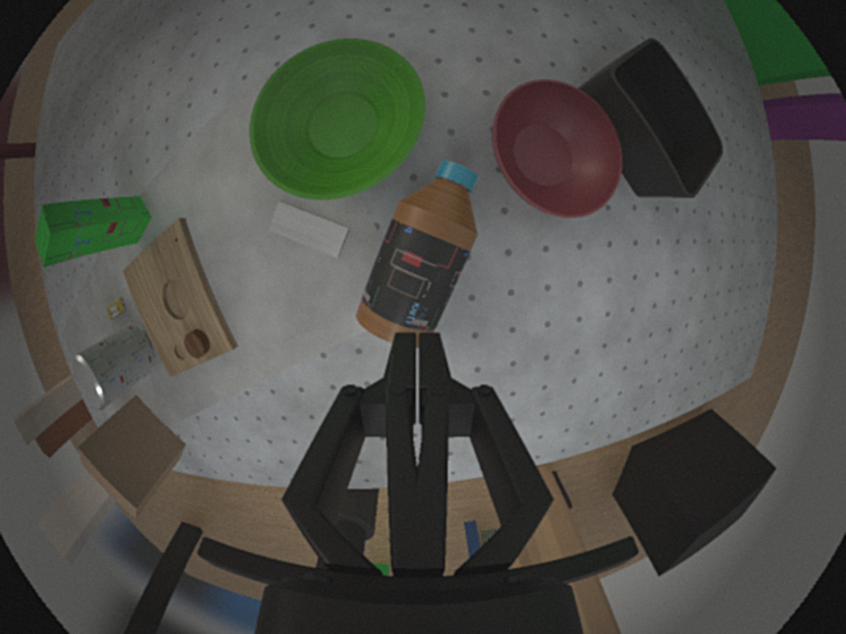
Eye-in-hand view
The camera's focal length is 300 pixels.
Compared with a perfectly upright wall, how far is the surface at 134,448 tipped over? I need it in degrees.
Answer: 0°
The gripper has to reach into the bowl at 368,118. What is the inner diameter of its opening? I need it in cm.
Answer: 13.2 cm
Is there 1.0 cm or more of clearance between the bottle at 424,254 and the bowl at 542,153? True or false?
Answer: True
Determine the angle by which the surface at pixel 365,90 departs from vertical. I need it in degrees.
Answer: 48°
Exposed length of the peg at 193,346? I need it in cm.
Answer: 1.3 cm
